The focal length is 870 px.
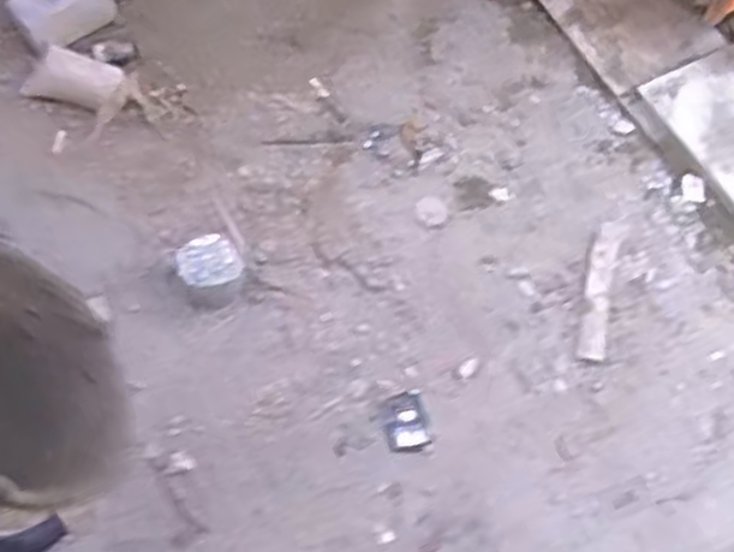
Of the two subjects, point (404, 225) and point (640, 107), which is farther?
point (640, 107)

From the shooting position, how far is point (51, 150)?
1752 millimetres

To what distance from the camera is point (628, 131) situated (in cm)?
190.1

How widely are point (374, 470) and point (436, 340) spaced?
27.2 centimetres

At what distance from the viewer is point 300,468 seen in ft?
4.91

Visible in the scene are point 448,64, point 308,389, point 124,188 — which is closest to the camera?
point 308,389

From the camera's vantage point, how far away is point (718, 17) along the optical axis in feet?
6.35

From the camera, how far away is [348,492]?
1.49 metres

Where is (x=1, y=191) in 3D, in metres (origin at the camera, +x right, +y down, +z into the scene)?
(-0.723, -0.166, 1.687)

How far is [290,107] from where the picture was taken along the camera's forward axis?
1842mm

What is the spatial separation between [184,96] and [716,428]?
1213 mm

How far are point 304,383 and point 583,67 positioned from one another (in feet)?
3.16

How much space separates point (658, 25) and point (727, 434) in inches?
36.99

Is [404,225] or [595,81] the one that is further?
[595,81]

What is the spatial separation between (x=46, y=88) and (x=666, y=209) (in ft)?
4.28

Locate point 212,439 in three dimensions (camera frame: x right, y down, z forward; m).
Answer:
(-0.269, 0.283, 1.503)

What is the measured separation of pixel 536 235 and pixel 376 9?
0.63m

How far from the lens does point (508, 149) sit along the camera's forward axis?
1852mm

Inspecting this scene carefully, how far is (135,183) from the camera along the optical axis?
1727 millimetres

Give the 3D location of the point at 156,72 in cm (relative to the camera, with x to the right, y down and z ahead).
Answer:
(-45.2, -43.7, 185.1)

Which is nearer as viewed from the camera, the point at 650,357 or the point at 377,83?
the point at 650,357

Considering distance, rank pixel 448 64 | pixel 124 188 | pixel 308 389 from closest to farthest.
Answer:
1. pixel 308 389
2. pixel 124 188
3. pixel 448 64

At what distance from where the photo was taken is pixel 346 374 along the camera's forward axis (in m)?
1.58
